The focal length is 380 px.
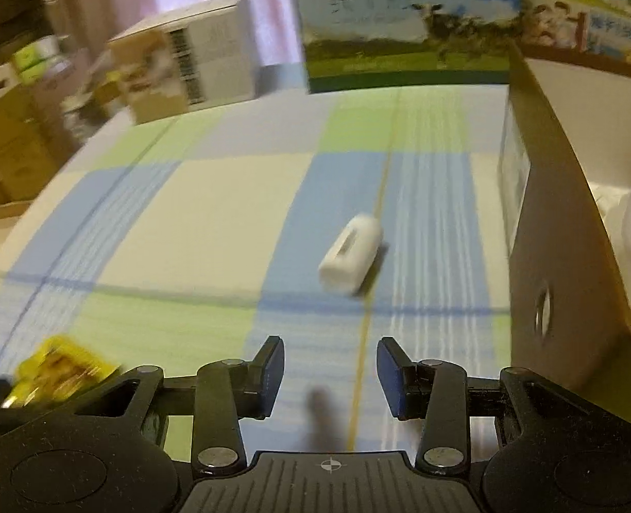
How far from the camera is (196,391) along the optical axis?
0.082 m

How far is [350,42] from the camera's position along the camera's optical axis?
409 millimetres

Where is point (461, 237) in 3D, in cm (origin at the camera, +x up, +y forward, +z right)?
(1.3, 25.8, 10.2)

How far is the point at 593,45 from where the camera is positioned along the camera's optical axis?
1.134 ft

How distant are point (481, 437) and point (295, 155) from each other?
0.958 ft

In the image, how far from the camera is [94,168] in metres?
0.422

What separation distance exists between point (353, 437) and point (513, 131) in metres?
0.213

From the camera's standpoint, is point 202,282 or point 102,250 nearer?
point 202,282

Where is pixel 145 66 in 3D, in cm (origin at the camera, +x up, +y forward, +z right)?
(24.6, 42.6, -22.5)

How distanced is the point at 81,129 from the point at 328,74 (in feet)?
2.767

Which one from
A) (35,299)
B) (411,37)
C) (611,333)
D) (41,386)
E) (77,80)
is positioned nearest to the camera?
(611,333)

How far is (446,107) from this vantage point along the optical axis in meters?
0.397

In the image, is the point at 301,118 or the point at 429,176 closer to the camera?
the point at 429,176

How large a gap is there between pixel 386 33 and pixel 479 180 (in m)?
0.229

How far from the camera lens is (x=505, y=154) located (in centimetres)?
25.5

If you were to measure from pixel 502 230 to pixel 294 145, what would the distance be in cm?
21.7

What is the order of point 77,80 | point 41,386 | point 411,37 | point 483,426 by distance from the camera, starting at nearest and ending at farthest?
1. point 483,426
2. point 41,386
3. point 411,37
4. point 77,80

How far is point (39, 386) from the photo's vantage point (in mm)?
194

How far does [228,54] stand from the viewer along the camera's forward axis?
16.87 inches

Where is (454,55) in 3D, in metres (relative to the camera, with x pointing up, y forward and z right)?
(0.250, 0.409, 0.170)

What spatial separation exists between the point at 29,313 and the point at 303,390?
253mm

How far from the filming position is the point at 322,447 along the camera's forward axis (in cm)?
17.5

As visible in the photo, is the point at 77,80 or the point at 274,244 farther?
the point at 77,80
